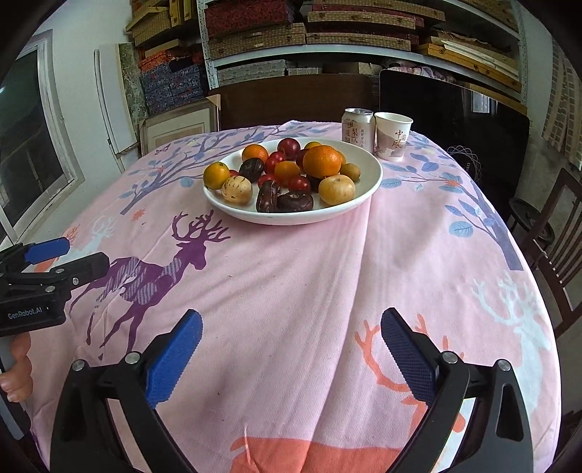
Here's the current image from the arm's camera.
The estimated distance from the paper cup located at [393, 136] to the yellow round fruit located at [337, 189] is 199 millimeters.
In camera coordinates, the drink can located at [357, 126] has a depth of 340 millimeters.
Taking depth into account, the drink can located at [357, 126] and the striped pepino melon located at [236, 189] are 243 millimeters apart.
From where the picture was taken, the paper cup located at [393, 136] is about 328 millimeters away.
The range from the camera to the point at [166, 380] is 64 millimeters.
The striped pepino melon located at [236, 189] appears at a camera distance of 264 millimeters.
